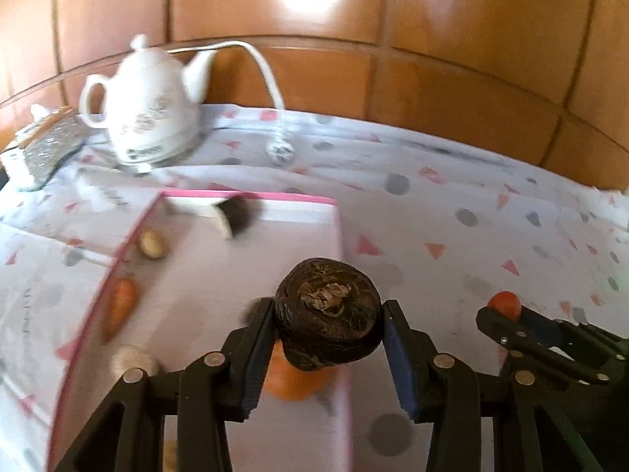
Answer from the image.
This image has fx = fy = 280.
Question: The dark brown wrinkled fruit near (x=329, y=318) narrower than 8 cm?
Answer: Yes

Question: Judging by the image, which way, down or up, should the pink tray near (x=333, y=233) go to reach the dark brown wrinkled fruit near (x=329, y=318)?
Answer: down

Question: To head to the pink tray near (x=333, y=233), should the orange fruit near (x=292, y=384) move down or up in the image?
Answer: up

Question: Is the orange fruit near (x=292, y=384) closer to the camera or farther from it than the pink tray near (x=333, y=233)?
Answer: closer

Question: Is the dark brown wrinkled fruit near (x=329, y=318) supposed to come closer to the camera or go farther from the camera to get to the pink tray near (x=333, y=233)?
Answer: farther

